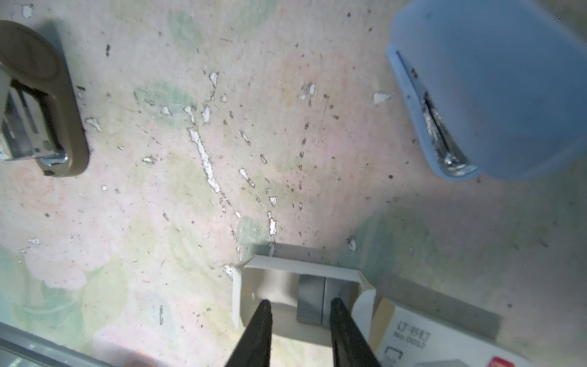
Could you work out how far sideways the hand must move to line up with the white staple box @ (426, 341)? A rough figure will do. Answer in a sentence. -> The lateral offset of the white staple box @ (426, 341) from the gripper fingertips is 54 mm to the right.
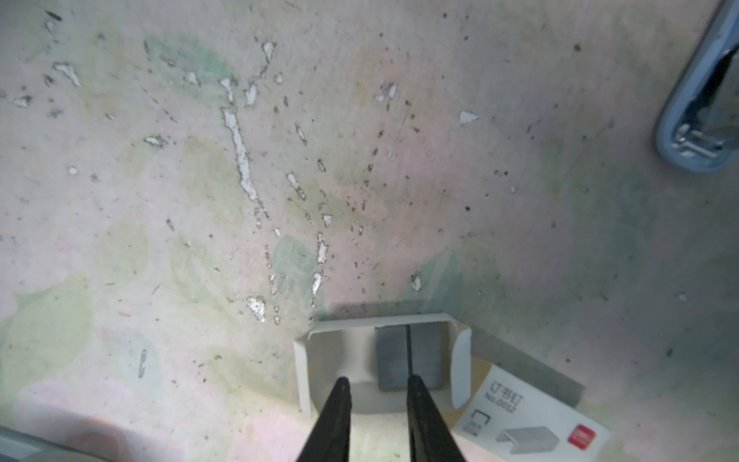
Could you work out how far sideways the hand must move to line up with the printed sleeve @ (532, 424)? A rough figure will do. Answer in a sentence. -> The lateral offset of the printed sleeve @ (532, 424) from the gripper fingertips is 61 mm to the right.
